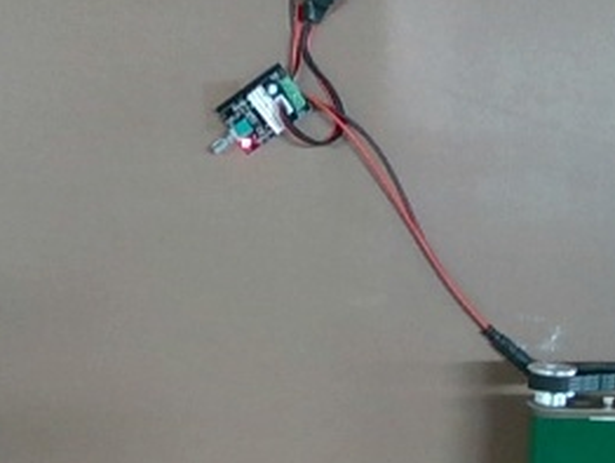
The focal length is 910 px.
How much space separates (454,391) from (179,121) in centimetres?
24.9

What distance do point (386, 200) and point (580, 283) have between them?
0.138m

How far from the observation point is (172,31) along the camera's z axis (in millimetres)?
567

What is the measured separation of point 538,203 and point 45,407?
1.126 ft

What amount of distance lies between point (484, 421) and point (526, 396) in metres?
0.032

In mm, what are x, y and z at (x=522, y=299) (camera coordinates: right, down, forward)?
(138, 44, 598)

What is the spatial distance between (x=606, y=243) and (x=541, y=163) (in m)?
0.068

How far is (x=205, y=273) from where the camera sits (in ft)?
1.899

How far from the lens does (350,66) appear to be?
1.898ft

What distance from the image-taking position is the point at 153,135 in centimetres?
57.0

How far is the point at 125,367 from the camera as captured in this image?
57.8 cm

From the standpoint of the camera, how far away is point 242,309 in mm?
583

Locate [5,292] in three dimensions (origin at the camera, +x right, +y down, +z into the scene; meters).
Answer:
(-0.193, 0.039, 0.568)

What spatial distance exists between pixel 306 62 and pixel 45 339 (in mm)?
242

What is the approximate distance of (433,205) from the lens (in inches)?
23.19

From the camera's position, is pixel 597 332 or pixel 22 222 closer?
pixel 22 222

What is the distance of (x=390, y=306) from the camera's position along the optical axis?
1.940 feet

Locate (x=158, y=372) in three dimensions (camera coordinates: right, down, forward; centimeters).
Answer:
(-9.7, 9.1, 58.0)

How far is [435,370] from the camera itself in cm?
59.7
